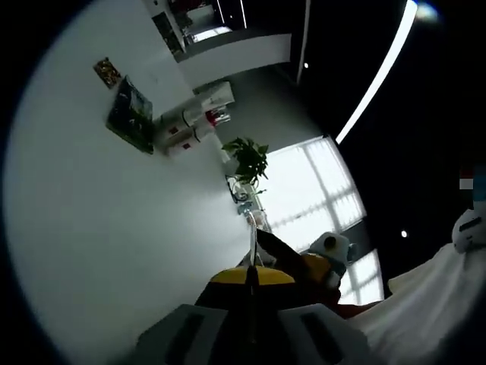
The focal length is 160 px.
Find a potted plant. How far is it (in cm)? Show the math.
Position in the image: (248, 155)
Edge pixels: (231, 160), (266, 162)
Span in the image = sqrt((266 - 231)^2 + (162 - 160)^2) = 35 px
True span ≈ 27.6 cm
Depth = focal length * true span / span in the image = 160 * 27.6 / 35 = 126.2 cm
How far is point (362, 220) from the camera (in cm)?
238.2
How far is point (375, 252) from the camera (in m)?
2.255
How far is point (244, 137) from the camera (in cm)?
269.5
